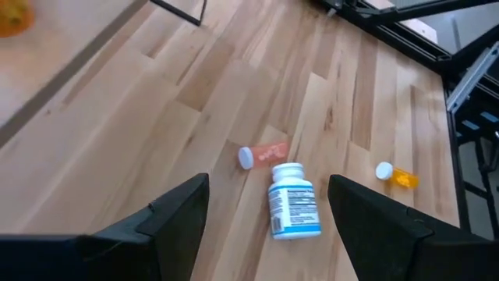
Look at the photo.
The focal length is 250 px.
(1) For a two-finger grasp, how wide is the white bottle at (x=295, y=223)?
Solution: 0.051 m
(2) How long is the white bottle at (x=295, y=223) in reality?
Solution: 0.083 m
